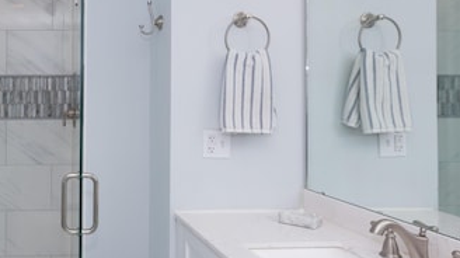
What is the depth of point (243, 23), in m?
2.16
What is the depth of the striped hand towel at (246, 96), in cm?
207.6
